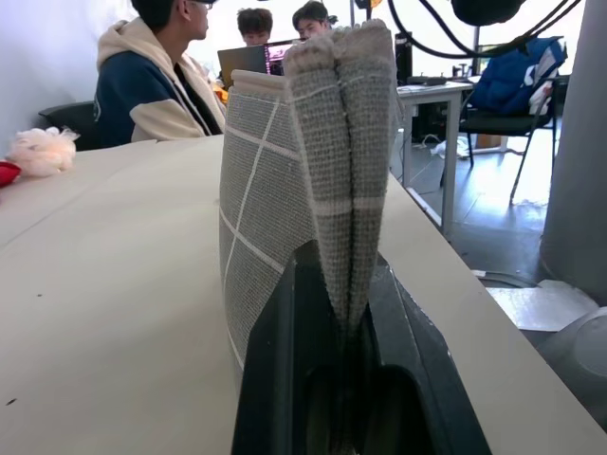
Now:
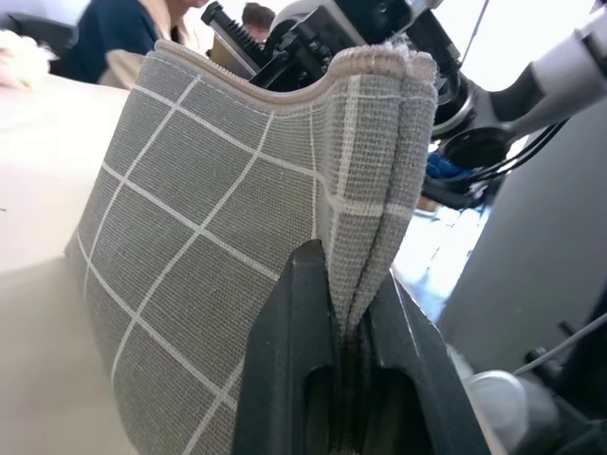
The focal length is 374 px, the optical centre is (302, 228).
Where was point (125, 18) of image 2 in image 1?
[132, 74]
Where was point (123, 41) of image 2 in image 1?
[139, 95]
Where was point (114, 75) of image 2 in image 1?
[142, 129]
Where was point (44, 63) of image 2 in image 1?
[71, 144]
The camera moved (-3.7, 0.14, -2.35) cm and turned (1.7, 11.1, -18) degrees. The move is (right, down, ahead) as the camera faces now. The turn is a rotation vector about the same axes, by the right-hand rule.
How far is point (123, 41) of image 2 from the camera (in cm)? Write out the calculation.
Match in image 1: (139, 95)
Lens distortion: small
Without the rotation = (139, 95) rotated by (-1.7, -11.1, 18) degrees = (102, 36)
Disparity in x = 102 - 123 = -21 px
Pixels from centre = 102 - 302 = -200 px
Depth = (focal length × move right - pixels from centre × move ahead) / disparity = (374 × (-3.7) - (-200) × (-2.35)) / (-21) = (-1383.8 - 470) / (-21) = -1853.8 / (-21) = 88.3 cm
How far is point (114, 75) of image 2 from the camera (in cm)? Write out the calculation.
Match in image 1: (142, 129)
Lens distortion: small
Without the rotation = (142, 129) rotated by (-1.7, -11.1, 18) degrees = (93, 71)
Disparity in x = 93 - 114 = -21 px
Pixels from centre = 93 - 302 = -209 px
Depth = (focal length × move right - pixels from centre × move ahead) / disparity = (374 × (-3.7) - (-209) × (-2.35)) / (-21) = (-1383.8 - 491.15) / (-21) = -1874.95 / (-21) = 89.3 cm
